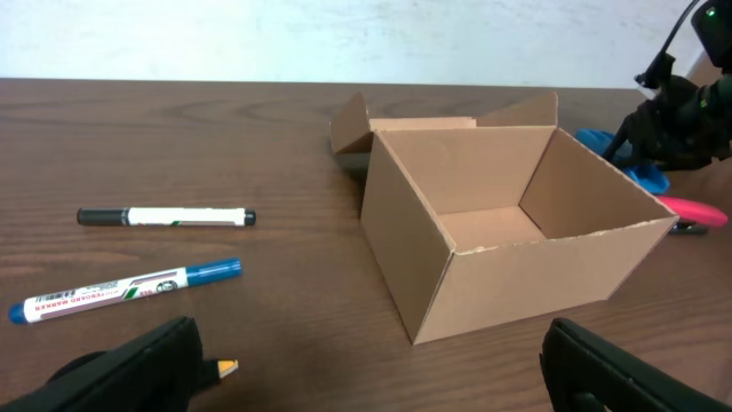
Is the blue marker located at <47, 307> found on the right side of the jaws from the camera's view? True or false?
False.
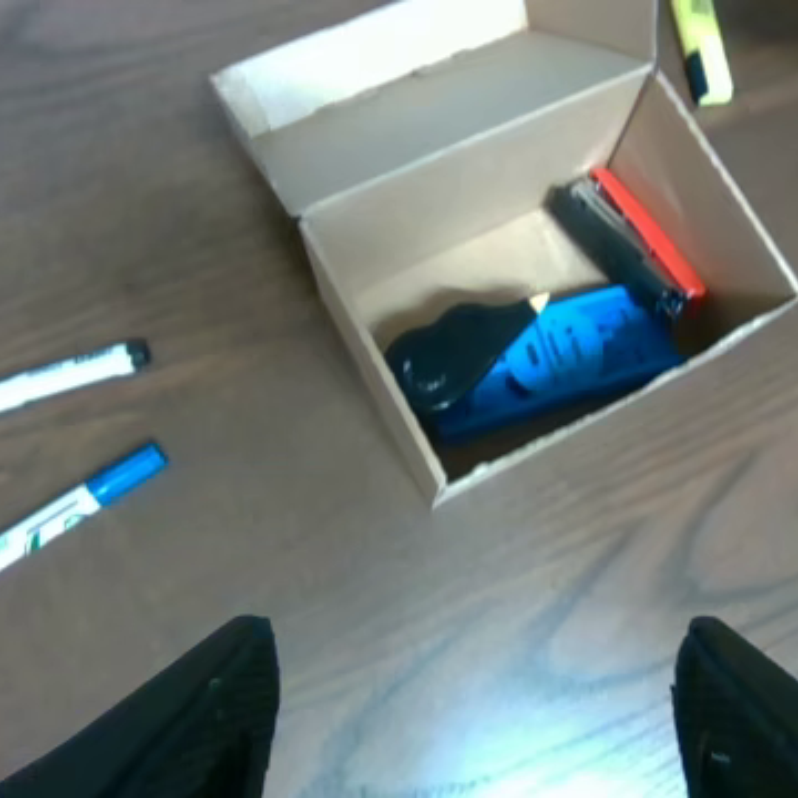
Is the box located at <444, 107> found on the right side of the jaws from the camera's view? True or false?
False.
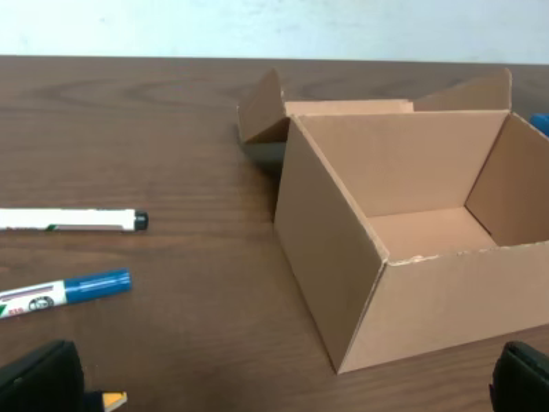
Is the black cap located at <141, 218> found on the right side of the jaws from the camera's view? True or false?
False.
